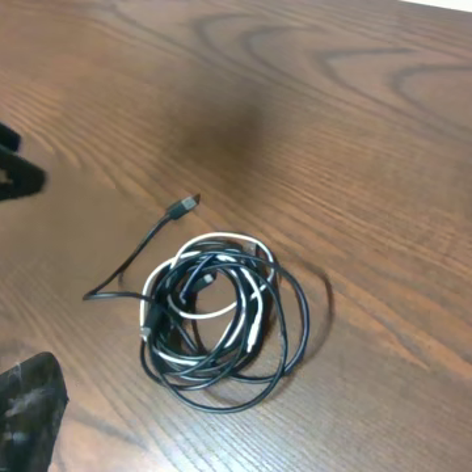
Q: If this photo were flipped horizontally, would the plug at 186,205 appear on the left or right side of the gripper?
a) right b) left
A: a)
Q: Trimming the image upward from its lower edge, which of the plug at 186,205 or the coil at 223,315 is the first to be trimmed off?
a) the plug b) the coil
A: b)
